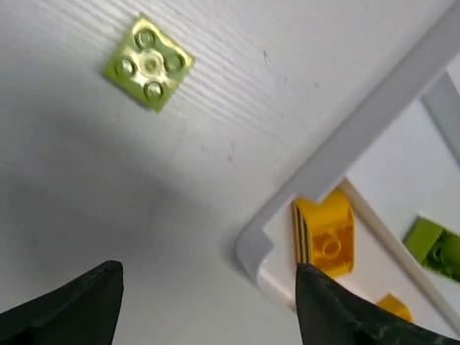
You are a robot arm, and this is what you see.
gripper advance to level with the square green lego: 8.8 cm
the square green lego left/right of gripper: left
